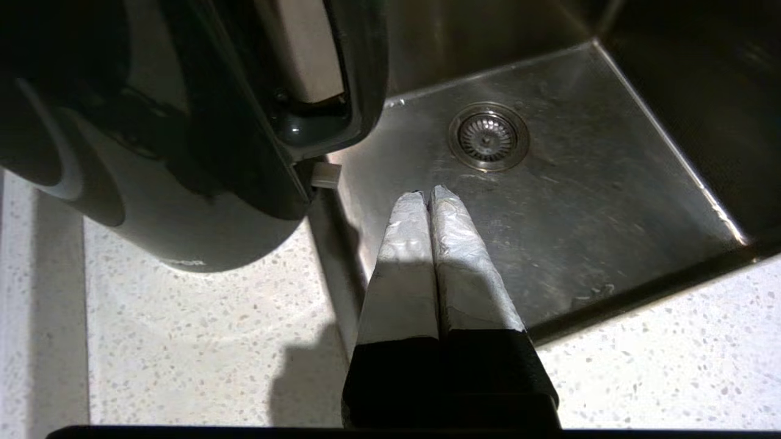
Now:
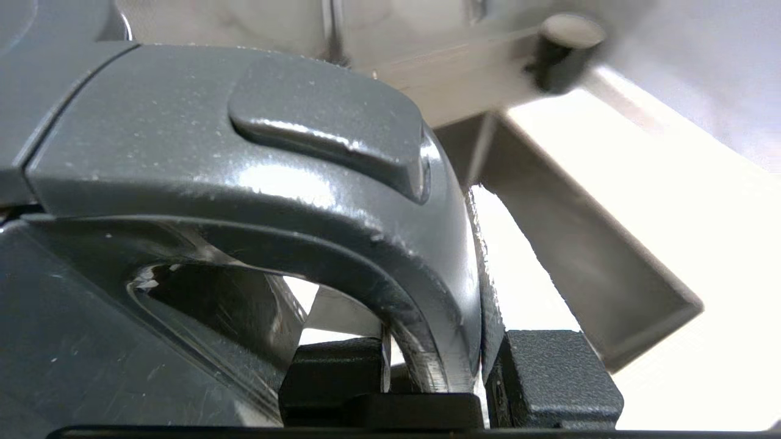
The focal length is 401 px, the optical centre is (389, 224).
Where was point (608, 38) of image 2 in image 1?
out of view
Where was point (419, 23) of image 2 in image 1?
out of view
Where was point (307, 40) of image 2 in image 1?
out of view
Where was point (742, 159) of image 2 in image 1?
out of view
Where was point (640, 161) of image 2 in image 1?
out of view
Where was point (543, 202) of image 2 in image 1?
[732, 20]
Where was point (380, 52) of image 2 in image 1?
out of view
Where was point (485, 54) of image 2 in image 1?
out of view
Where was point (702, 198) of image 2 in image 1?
out of view
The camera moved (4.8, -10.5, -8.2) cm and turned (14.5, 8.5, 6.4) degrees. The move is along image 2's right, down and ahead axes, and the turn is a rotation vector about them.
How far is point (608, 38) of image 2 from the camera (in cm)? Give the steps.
In image 1: out of view, so can't triangulate
Depth by eye ≈ 61.4 cm
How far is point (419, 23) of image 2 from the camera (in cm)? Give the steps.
In image 1: out of view, so can't triangulate
Depth by eye ≈ 58.2 cm
